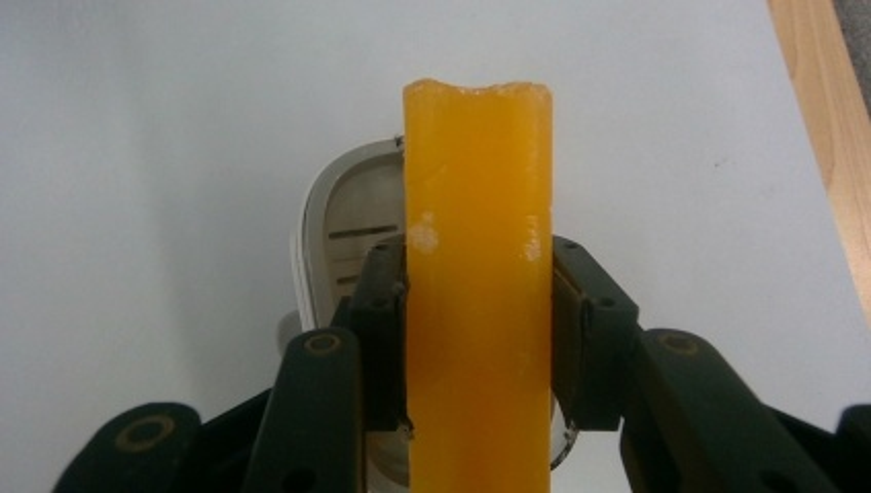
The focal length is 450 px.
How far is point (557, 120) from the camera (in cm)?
21.5
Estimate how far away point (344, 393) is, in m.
0.061
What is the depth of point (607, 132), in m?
0.217
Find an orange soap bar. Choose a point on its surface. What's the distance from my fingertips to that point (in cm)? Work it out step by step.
Where the fingertips would meet: pixel (470, 272), depth: about 11.2 cm
Orange soap bar: pixel (475, 128), depth: about 8.3 cm
Ahead = object depth - fingertip depth = 8.3 - 11.2 = -2.9 cm
Right of the fingertips: about -0.1 cm
Down from the fingertips: about -2.8 cm
Straight-line distance = sqrt(ahead^2 + right^2 + down^2) = sqrt((-2.9)^2 + (-0.1)^2 + (-2.8)^2) = 4.0 cm
